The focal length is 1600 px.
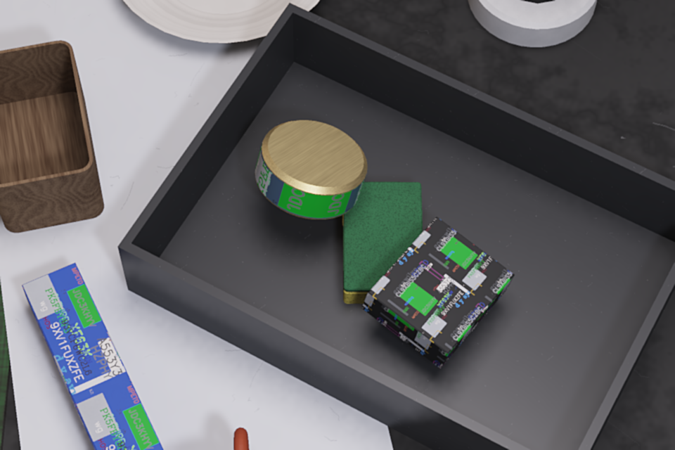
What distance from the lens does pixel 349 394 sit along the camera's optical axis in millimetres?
1208

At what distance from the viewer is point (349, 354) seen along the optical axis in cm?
124.5

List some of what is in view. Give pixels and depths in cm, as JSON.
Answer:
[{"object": "box", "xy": [437, 292], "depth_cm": 121.0}, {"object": "sponge", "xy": [378, 233], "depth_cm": 126.4}]

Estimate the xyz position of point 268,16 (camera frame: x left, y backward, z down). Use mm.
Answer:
(59, -1384, -181)

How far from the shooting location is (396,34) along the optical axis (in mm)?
1392

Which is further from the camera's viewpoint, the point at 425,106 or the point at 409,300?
the point at 425,106

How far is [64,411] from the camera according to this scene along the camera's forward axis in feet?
4.013

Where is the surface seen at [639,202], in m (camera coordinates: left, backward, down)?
(-0.241, -1.274, -0.018)

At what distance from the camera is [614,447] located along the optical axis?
121.4cm

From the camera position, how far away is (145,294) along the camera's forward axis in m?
1.260

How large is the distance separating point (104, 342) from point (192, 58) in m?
0.291

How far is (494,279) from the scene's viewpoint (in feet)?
4.017

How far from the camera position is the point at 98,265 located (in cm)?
128.2

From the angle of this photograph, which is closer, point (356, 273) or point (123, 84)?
point (356, 273)

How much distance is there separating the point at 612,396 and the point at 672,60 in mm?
363

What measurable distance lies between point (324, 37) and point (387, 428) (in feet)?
1.077

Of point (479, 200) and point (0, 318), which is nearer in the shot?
point (479, 200)

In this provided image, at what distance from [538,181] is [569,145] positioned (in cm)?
6.8
